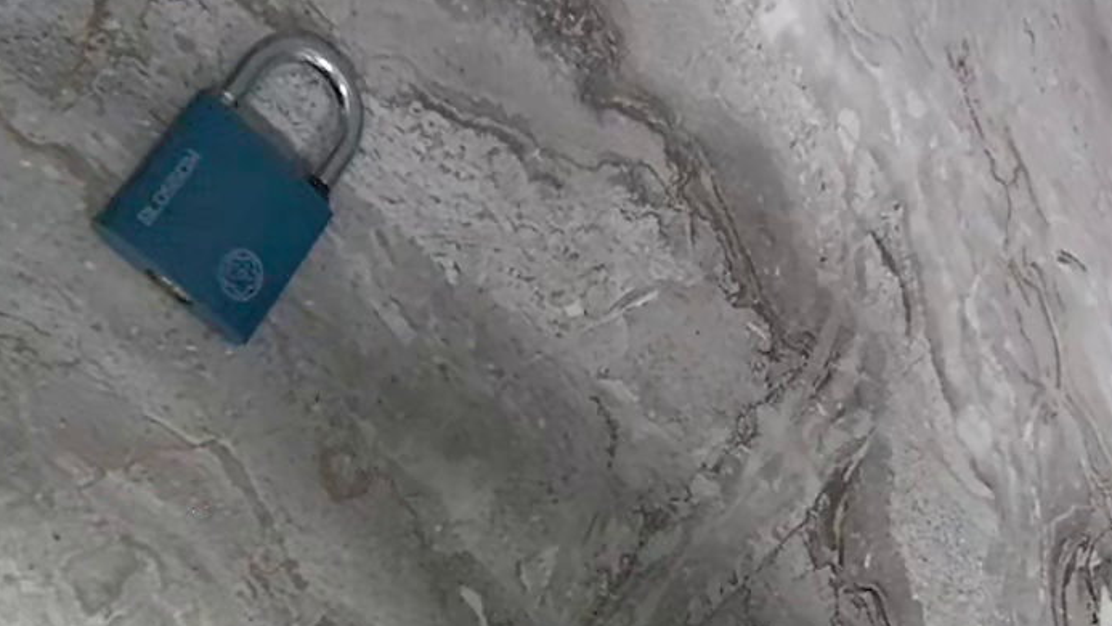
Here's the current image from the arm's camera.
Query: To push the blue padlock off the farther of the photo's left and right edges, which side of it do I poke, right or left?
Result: left
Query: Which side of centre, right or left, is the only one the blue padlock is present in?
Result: left
